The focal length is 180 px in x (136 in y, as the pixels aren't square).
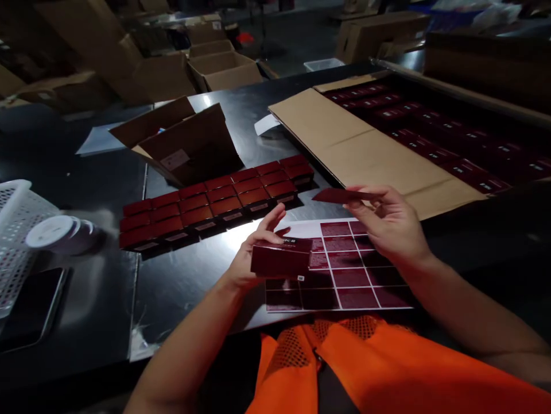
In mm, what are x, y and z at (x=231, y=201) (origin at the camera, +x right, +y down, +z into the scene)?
(-93, -16, 382)

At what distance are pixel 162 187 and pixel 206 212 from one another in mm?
249

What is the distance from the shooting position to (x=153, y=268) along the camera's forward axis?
37.1 cm

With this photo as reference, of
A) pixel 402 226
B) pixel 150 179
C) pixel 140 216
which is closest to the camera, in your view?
pixel 402 226

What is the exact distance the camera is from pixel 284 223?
40.3 centimetres

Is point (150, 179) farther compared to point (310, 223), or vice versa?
point (150, 179)

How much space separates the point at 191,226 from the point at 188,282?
0.467ft

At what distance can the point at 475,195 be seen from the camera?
30.7cm

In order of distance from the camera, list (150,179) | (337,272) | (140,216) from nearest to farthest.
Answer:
(337,272) < (140,216) < (150,179)

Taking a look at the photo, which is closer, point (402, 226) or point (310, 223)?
point (402, 226)

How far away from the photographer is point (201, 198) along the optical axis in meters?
0.393

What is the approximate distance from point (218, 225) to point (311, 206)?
22.1cm

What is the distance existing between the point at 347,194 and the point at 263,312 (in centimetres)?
28.6

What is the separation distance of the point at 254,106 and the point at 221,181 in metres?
0.569

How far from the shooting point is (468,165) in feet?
1.354

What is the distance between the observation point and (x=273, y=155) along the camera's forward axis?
0.568 meters

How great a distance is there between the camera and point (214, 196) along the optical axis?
0.395 meters

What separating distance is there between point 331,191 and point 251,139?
525mm

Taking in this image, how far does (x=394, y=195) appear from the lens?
0.209 m

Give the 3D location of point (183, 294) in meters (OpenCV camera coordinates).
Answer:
(-0.171, 0.216, 0.335)

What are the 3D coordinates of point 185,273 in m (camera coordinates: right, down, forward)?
(-0.180, 0.177, 0.360)

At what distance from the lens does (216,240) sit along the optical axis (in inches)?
15.55

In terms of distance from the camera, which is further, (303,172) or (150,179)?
(150,179)
